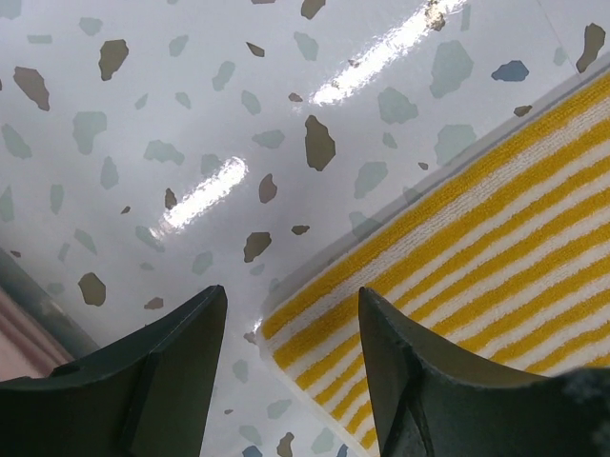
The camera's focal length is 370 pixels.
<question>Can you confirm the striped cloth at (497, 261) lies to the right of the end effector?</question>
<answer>yes</answer>
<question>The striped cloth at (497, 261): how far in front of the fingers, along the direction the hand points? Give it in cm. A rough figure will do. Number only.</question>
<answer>3</answer>
